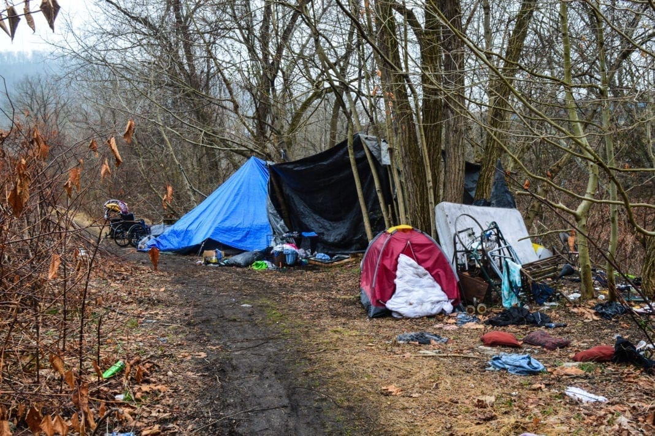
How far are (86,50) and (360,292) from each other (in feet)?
33.2

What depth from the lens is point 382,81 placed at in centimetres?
830

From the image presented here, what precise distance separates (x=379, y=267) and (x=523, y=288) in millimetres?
1924

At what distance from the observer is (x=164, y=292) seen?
26.0 ft

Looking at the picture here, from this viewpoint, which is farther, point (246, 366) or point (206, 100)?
point (206, 100)

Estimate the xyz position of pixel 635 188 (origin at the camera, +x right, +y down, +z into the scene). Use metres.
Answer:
(7.74, -0.73, 13.06)

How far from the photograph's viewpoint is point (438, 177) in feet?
28.7

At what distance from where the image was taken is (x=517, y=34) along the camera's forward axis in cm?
839

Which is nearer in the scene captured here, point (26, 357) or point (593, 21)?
point (26, 357)

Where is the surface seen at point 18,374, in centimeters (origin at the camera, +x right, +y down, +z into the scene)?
(-208, 106, 351)

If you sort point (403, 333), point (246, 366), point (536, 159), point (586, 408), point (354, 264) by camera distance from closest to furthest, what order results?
point (586, 408) < point (246, 366) < point (403, 333) < point (354, 264) < point (536, 159)

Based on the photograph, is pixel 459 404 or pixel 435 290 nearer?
pixel 459 404

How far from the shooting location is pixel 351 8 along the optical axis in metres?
9.01

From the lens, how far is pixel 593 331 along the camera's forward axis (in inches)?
228

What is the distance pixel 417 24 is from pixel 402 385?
5.83m

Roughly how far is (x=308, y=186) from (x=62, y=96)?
32.7ft

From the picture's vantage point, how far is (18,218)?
3285 millimetres

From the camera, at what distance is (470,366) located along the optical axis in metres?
4.81

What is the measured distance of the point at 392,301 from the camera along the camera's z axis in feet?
22.5

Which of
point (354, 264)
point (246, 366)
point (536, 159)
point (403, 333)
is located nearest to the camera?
point (246, 366)

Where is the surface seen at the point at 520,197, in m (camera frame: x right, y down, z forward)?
(5.35, -0.57, 14.45)

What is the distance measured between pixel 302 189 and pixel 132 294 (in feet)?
18.0

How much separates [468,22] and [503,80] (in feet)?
15.6
